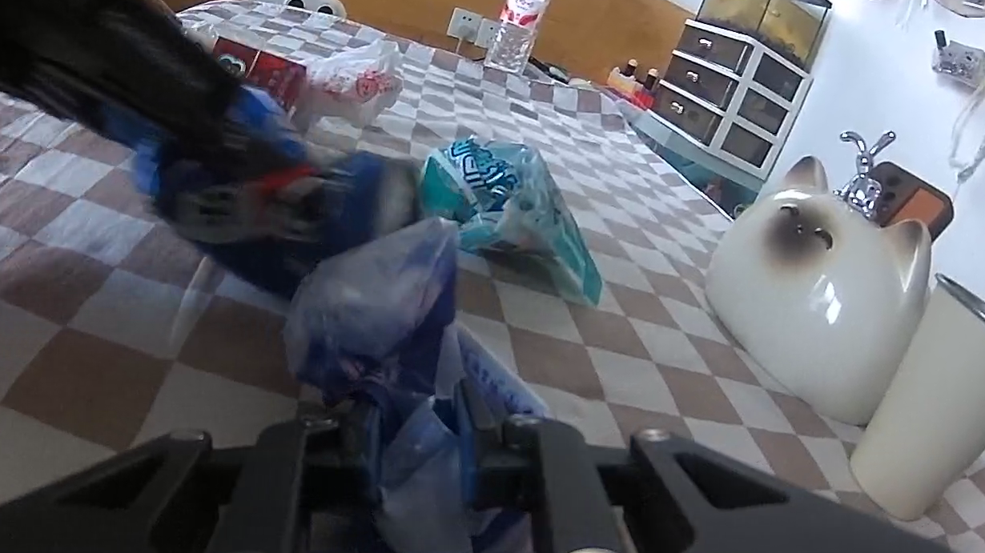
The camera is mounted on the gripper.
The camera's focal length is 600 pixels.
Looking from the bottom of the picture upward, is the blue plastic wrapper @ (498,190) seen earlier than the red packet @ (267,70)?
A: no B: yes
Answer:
B
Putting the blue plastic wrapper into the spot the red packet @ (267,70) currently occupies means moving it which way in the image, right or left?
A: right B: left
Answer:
B
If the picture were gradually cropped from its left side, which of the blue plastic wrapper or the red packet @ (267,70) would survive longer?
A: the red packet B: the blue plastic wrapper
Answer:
B
